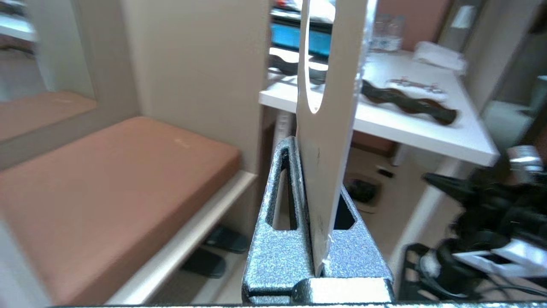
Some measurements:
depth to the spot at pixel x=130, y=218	23.6 in
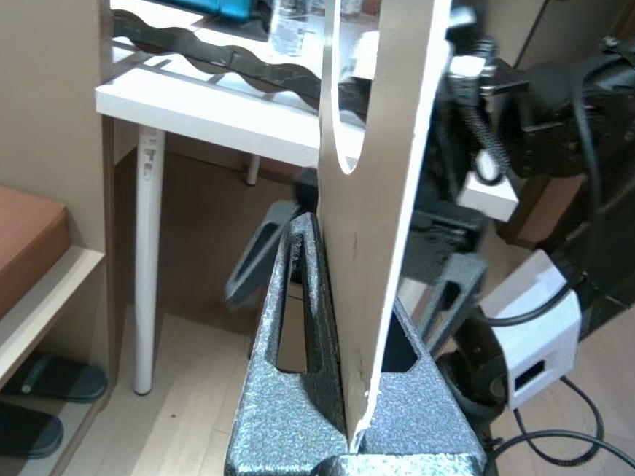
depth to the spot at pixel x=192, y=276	54.0 in
